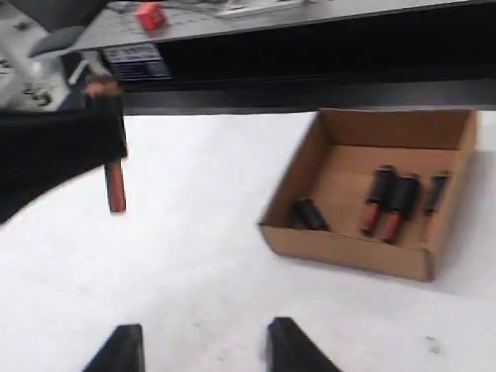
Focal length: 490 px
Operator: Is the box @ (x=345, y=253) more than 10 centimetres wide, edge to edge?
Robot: yep
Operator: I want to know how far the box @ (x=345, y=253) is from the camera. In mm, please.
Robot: 462
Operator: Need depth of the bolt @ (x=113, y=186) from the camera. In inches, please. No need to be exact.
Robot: 10
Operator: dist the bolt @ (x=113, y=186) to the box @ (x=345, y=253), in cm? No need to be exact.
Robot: 27
